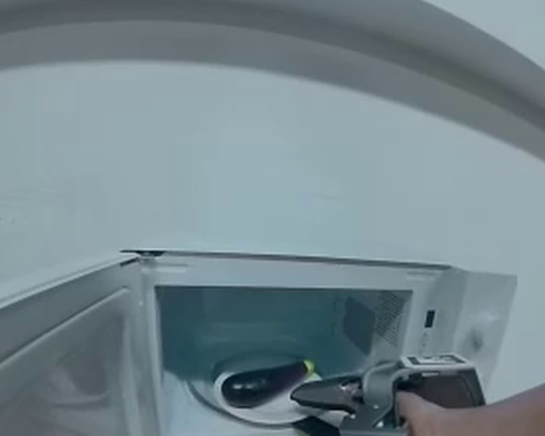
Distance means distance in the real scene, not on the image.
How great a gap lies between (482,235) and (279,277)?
71.1 centimetres

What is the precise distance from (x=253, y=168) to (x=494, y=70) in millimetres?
677

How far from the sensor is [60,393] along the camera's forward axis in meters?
0.128

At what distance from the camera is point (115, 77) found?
0.590 meters

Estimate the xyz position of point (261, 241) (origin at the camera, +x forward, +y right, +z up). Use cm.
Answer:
(62.1, -2.3, -4.8)

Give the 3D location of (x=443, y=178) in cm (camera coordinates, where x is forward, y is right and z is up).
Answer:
(69.5, 42.0, 11.5)

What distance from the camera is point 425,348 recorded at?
1.027 ft

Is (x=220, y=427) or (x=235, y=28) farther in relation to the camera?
(x=235, y=28)

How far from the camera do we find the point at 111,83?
1.930 ft

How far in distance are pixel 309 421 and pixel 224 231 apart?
0.410 meters

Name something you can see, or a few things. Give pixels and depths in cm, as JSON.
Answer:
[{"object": "eggplant", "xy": [269, 379], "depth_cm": 33.0}]

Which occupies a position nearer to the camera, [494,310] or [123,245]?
[494,310]

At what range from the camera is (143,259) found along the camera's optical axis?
0.256 m

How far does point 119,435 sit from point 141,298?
0.117 meters

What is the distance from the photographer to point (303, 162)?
2.100 ft

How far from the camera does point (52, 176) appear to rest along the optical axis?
1.854ft

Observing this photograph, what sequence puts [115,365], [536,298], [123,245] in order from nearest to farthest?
[115,365], [123,245], [536,298]

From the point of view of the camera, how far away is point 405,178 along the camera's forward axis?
26.69 inches
